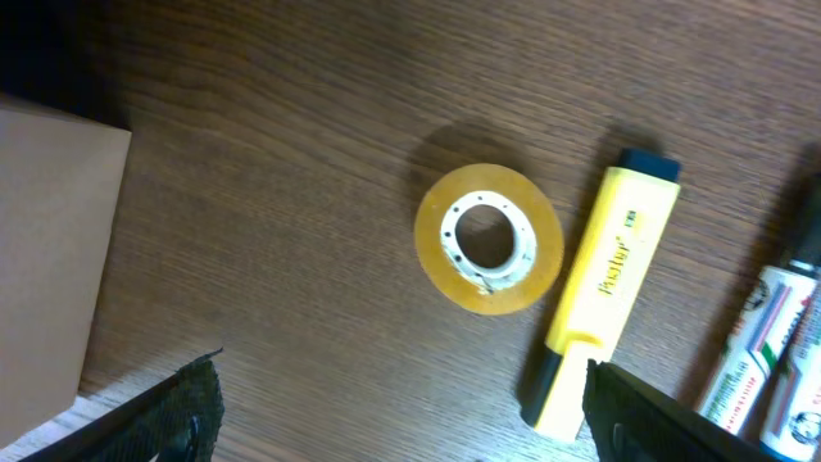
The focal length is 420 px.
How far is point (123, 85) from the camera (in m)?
0.178
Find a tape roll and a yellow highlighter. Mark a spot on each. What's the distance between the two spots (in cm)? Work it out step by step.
Tape roll: at (545, 257), depth ≈ 15.5 cm
Yellow highlighter: at (603, 289), depth ≈ 15.9 cm
Offset in the image plane ≈ 2.7 cm
Depth offset = 15.9 - 15.5 = 0.4 cm
Total distance = √(offset in the image plane² + depth offset²) = √(2.7² + 0.4²) = 2.7 cm
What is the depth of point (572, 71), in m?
0.164
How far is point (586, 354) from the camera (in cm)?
16.2
